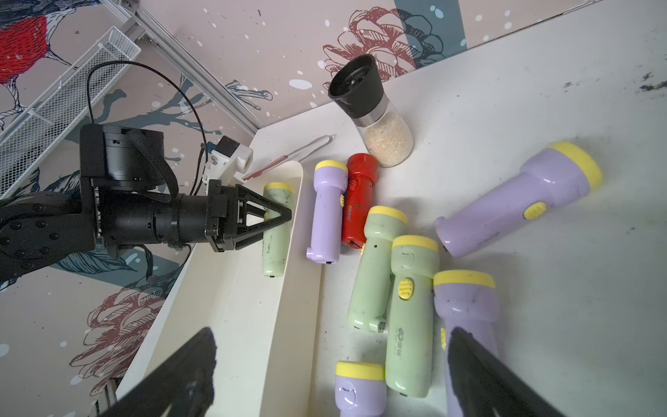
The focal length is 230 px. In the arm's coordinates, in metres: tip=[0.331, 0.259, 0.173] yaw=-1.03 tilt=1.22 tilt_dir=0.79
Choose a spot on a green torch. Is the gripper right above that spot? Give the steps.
Green torch: at (415, 251)
Going straight down, the gripper lands at: (428, 374)
Offset right in the image ≈ 0.015 m (as if seen from straight overhead; perspective puts the point's pixel left of the landing spot)
Offset up in the image ≈ 0.087 m
Image right, in the arm's axes = (cos(yaw), sin(yaw)) = (cos(-1.03), sin(-1.03)) = (0.515, -0.857)
Image up, in the arm's axes = (-sin(yaw), cos(yaw)) = (0.857, 0.515)
Move = offset right × image right + offset up × image up = 0.015 × (0.515, -0.857) + 0.087 × (0.857, 0.515) = (0.082, 0.032) m
New position = tip + move = (0.331, 0.259) + (0.082, 0.032) = (0.413, 0.291) m
Length of the move = √(0.082² + 0.032²) = 0.088 m
Lined up (within 0.02 m)? 0.088 ≥ 0.02, so no
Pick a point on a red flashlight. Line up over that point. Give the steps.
Red flashlight: at (362, 164)
Going straight down, the gripper lands at: (428, 374)
Offset right in the image ≈ -0.029 m
Offset up in the image ≈ 0.226 m
Image right, in the arm's axes = (cos(yaw), sin(yaw)) = (cos(-1.03), sin(-1.03)) = (0.515, -0.857)
Image up, in the arm's axes = (-sin(yaw), cos(yaw)) = (0.857, 0.515)
Move = offset right × image right + offset up × image up = -0.029 × (0.515, -0.857) + 0.226 × (0.857, 0.515) = (0.179, 0.141) m
New position = tip + move = (0.331, 0.259) + (0.179, 0.141) = (0.510, 0.400) m
Length of the move = √(0.179² + 0.141²) = 0.228 m
Lined up to begin with (within 0.02 m)? 0.228 ≥ 0.02, so no
